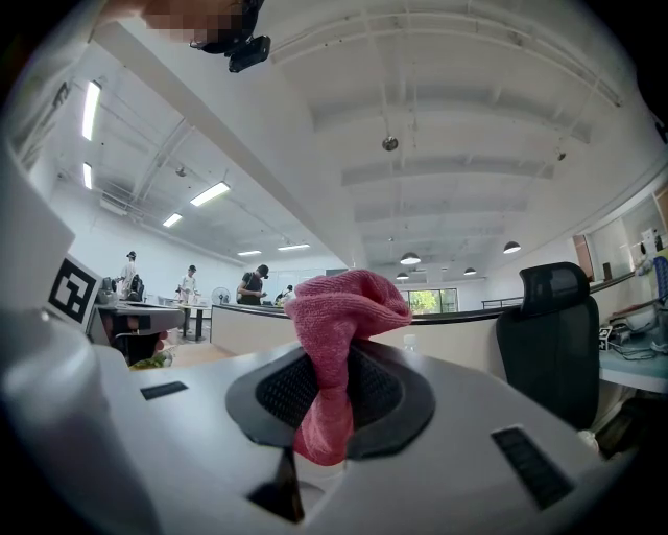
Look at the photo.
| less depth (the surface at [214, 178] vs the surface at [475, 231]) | the surface at [214, 178] |
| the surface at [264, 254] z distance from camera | 6.2 m |
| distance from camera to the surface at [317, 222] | 2.2 m |
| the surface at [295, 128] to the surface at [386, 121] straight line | 1.3 m |
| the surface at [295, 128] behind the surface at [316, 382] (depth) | 1.5 m |
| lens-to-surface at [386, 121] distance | 1.8 m |
